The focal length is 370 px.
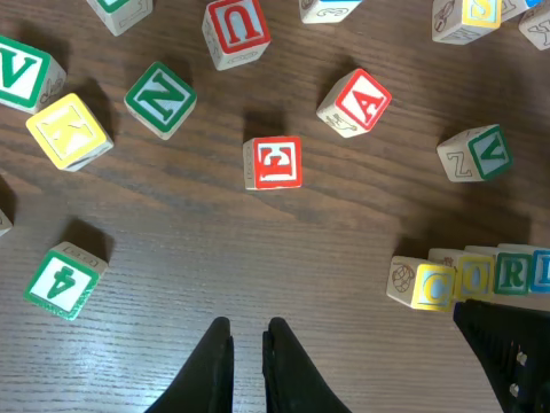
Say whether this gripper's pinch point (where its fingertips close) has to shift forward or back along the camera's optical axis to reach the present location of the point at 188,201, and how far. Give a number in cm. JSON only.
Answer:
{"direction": "forward", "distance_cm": 14.1}

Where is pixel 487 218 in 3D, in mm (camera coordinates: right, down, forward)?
(164, 9, 301)

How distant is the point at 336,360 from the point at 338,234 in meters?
0.091

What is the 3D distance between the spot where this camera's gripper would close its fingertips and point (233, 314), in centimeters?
15.9

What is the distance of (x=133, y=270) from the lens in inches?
8.97

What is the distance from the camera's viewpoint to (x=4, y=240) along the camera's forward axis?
0.206 m

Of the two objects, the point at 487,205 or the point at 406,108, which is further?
the point at 487,205

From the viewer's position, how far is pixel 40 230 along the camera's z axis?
0.693 ft

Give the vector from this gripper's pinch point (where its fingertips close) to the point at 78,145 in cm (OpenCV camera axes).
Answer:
(-9.5, -6.6, 9.3)

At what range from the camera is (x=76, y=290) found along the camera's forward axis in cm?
19.1

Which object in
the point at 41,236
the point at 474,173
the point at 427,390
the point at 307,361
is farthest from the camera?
the point at 427,390

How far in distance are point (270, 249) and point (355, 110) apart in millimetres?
104

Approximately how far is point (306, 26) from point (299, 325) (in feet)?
0.668

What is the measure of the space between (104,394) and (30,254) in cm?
9.9

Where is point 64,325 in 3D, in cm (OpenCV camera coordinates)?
(-12.9, 7.3, 21.8)

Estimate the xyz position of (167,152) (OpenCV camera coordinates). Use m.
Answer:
(-0.068, -0.034, 0.230)

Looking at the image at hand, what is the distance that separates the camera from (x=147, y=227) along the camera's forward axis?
229 millimetres

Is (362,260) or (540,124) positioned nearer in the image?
(362,260)

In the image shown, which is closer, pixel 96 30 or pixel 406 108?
pixel 96 30

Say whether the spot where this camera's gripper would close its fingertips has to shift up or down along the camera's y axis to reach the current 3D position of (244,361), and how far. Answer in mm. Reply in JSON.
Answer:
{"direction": "down", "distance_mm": 72}

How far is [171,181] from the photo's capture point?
9.13 inches

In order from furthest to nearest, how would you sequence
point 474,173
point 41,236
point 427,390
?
point 427,390 → point 474,173 → point 41,236

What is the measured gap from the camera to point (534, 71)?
0.307 m

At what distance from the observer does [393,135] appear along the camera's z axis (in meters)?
0.275

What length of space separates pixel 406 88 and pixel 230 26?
0.452ft

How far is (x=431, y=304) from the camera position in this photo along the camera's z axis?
254 millimetres

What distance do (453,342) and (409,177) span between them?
13.4cm
